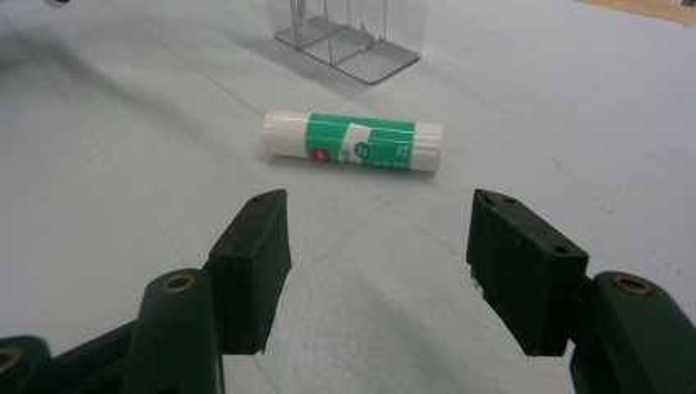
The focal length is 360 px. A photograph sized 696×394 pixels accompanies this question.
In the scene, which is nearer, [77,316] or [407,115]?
[77,316]

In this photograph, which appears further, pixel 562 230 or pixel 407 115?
pixel 407 115

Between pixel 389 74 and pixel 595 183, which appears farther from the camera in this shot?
pixel 389 74

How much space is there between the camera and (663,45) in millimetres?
265

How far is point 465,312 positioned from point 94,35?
1.355ft

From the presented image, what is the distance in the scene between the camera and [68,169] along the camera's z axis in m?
0.217

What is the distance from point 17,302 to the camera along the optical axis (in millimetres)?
160

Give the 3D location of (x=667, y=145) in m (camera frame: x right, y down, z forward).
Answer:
(0.179, -0.029, 0.198)

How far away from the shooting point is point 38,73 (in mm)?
303

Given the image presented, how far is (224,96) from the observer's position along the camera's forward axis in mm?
259

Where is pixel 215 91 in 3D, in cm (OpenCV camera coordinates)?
(-9.7, -7.9, 26.4)

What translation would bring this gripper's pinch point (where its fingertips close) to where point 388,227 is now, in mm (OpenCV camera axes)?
(11, 6, 61)

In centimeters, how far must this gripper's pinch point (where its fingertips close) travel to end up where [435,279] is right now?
5.8

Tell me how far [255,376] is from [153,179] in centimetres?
13.2

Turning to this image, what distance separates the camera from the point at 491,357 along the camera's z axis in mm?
133

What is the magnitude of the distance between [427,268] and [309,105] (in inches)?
5.55

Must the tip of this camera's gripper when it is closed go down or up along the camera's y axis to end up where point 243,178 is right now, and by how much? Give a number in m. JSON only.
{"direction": "up", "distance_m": 0.019}

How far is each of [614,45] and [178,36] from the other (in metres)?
0.370

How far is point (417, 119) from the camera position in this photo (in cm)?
22.6

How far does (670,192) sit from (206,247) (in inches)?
9.14

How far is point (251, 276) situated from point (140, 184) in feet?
0.554

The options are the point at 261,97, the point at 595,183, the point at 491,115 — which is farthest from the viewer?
the point at 261,97

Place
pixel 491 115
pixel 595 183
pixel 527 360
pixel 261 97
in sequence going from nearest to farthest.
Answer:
pixel 527 360 < pixel 595 183 < pixel 491 115 < pixel 261 97

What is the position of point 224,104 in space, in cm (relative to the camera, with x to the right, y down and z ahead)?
(-8.7, -6.6, 25.1)

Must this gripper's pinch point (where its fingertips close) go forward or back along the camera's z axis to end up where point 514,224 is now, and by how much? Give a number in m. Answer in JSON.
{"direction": "back", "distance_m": 0.032}

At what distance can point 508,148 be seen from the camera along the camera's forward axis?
0.668 ft

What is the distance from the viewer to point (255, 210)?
8.8cm
